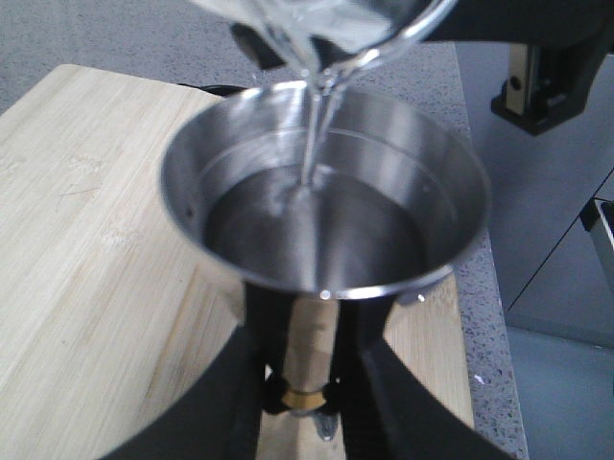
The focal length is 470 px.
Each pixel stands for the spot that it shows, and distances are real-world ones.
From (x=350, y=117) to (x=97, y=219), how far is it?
0.559ft

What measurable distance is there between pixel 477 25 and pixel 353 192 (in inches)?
1.97

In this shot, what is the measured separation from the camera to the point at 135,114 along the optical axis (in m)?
0.309

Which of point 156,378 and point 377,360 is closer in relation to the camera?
point 377,360

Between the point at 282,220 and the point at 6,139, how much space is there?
231 millimetres

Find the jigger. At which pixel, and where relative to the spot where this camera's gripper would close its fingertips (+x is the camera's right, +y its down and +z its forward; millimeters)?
(321, 206), offset (4, -34, 8)

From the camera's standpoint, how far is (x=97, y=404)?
0.578 feet

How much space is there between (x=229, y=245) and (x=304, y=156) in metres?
0.028

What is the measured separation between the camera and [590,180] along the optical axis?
799 mm

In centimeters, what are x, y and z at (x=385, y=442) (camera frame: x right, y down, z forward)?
(1.1, 3.2, 6.5)

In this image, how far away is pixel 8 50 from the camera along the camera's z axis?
0.377 m

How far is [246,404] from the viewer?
7.7 cm

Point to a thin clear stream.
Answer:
[312,135]

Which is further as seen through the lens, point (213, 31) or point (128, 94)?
point (213, 31)

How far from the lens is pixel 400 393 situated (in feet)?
0.258

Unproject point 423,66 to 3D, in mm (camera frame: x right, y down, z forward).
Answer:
(113, -140, 462)

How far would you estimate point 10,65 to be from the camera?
361 millimetres

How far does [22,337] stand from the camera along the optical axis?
0.627 ft

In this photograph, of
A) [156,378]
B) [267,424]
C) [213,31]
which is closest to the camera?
[267,424]
